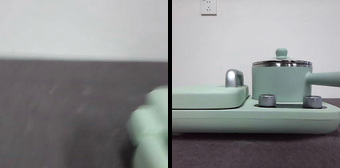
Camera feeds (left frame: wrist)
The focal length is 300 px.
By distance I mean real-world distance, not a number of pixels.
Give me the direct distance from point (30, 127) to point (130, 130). About 16.1 centimeters.
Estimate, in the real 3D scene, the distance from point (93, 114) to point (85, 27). Close to 28.5 centimeters.
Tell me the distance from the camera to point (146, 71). 67.9 centimeters or so.
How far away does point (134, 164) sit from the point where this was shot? About 29.1 centimeters.
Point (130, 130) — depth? Maybe 31.6 centimeters.
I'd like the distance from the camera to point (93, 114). The camera is 47.2 centimeters from point (93, 114).
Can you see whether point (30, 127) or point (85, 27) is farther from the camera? Point (85, 27) is the more distant one.
